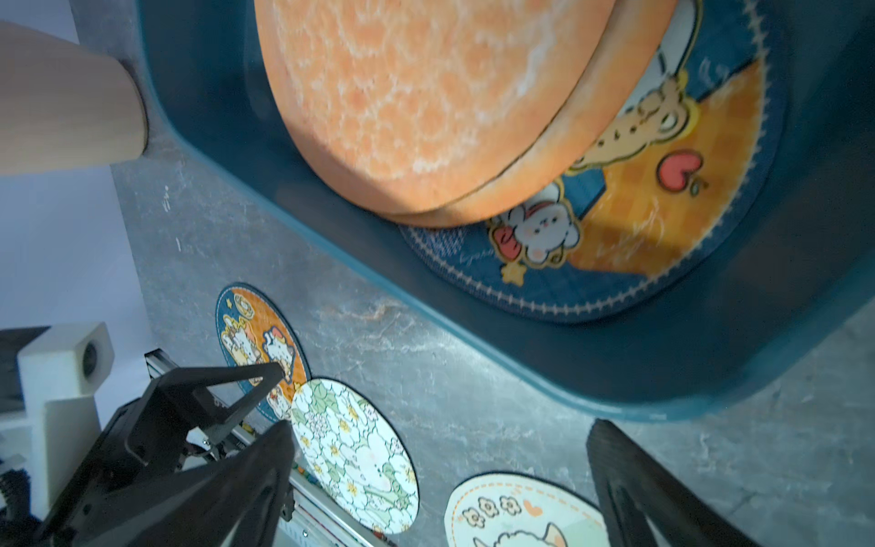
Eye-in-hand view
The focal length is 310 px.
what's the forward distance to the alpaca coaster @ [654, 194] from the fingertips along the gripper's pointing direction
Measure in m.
approximately 0.079 metres
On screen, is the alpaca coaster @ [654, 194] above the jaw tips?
yes
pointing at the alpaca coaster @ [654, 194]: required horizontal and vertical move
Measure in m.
0.100 metres to the right / 0.053 metres up
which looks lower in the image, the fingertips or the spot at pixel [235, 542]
the spot at pixel [235, 542]
